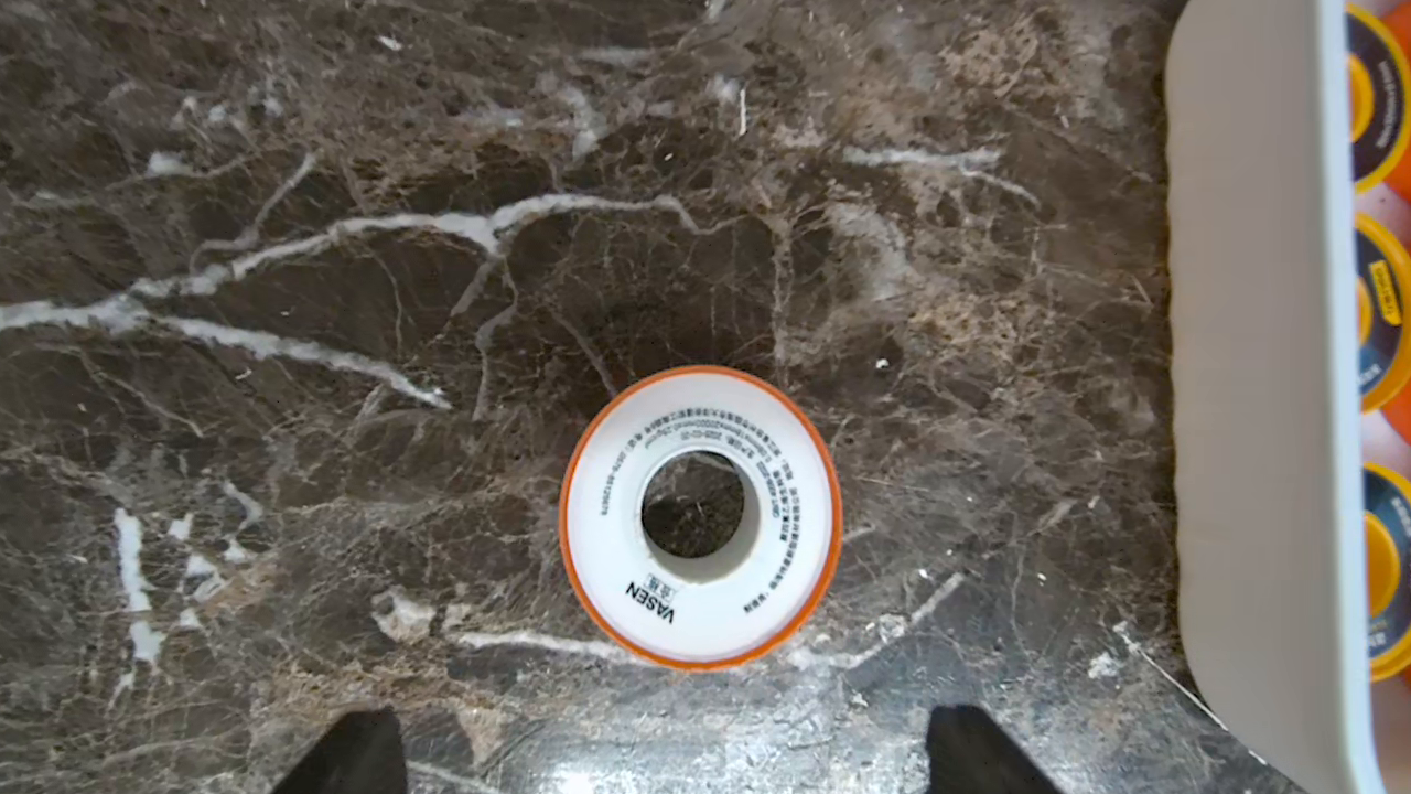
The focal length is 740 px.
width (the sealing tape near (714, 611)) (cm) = 7.2
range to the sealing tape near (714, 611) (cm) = 18.9
